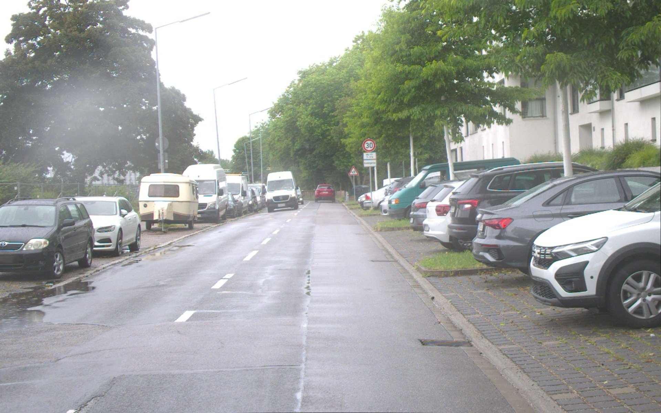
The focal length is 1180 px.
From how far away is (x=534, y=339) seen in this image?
454 inches

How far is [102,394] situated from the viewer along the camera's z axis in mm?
8825

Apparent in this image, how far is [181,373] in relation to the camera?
959 cm

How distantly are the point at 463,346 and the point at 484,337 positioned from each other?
0.51 m

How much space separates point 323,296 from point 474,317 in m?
3.67

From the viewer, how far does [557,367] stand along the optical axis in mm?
9793

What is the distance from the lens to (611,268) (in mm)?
10850

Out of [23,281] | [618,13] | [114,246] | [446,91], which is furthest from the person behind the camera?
[446,91]

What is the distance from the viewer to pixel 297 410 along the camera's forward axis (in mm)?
8021

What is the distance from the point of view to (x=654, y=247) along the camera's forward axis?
10.8 m

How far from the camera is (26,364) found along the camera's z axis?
10953mm

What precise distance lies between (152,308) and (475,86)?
2164cm

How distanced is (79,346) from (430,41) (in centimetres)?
2543

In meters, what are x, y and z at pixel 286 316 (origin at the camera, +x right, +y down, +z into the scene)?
(-0.50, 1.38, 14.34)

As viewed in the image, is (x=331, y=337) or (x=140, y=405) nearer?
(x=140, y=405)

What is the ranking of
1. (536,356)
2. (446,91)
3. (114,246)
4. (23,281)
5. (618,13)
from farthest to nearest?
(446,91)
(114,246)
(23,281)
(618,13)
(536,356)

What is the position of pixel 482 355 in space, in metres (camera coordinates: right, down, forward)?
(1.45, 1.43, 11.15)

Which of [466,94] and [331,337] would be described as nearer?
[331,337]

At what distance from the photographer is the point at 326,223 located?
54.0 m

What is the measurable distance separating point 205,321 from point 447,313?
10.0 ft

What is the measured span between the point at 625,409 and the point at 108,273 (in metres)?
17.9

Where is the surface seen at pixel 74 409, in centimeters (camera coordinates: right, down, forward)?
(-178, 144, 824)

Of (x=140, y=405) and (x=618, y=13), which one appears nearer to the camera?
(x=140, y=405)
